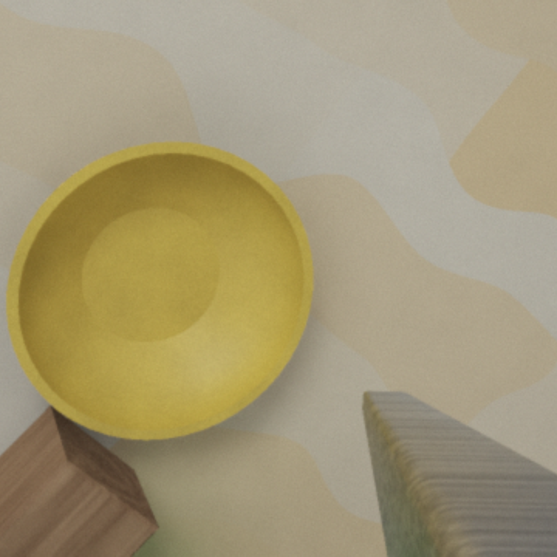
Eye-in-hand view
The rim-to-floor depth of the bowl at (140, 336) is 2 centimeters.
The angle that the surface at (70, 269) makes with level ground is 31 degrees.
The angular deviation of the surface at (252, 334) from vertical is 47 degrees.
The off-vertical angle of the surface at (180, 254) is 90 degrees.
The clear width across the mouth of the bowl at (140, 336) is 8 centimeters.
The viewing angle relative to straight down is 28 degrees.
